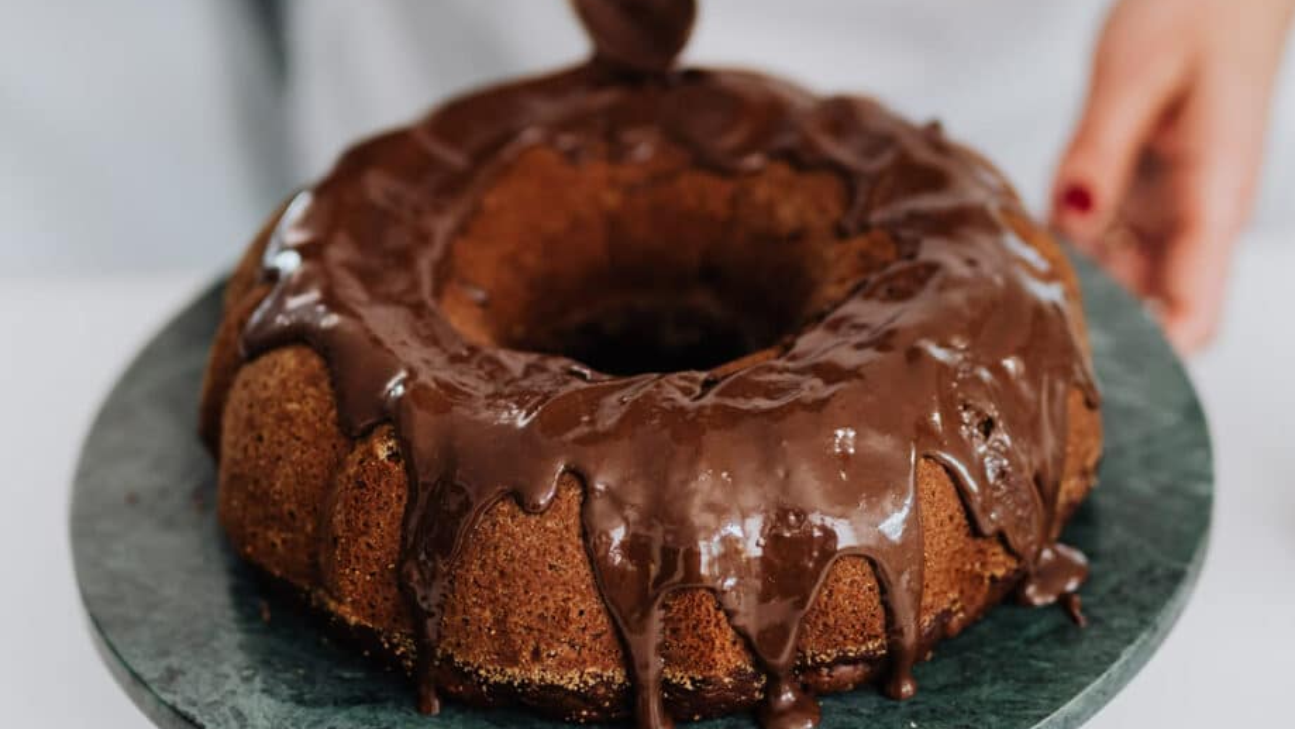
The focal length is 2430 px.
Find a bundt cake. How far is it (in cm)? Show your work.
Location: (657, 399)
Edges: (202, 399), (1097, 399)
Apparent size = 1097 - 202 = 895 px
Real size: about 24.8 cm
Depth = focal length * real size / apparent size = 2430 * 24.8 / 895 = 67.3 cm
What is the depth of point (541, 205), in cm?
77.5
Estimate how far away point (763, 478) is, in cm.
63.3
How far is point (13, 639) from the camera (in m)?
0.770
